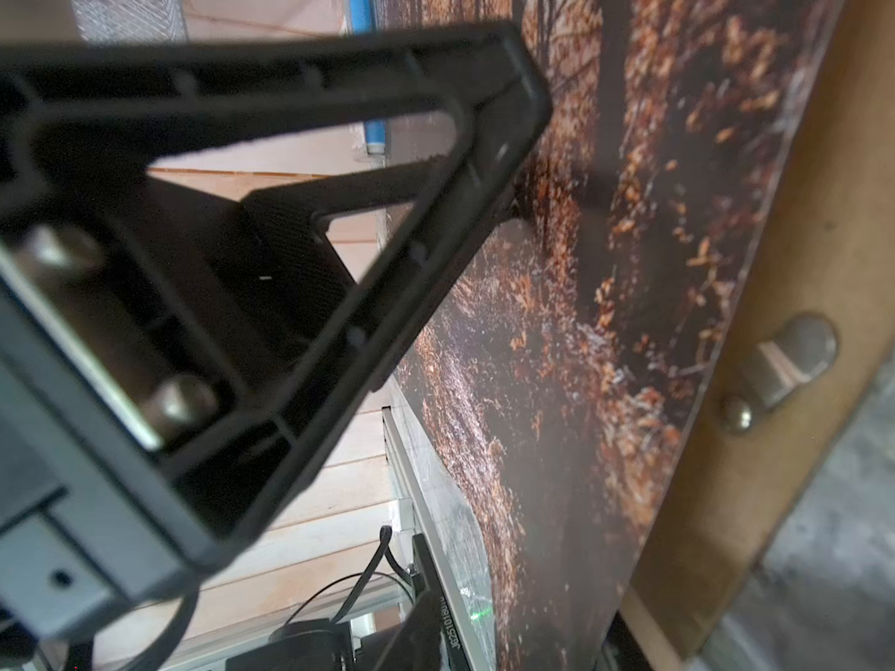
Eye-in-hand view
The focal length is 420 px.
Input: Project the fingertip-to-black bar near (x=455, y=630) vector onto the approach axis: how long is it? Use centimetres.
Output: 14.0 cm along the approach axis.
Input: lateral offset of the black bar near (x=455, y=630) from the gripper fingers? Use centimetres.
Output: 3.8 cm left, roughly.
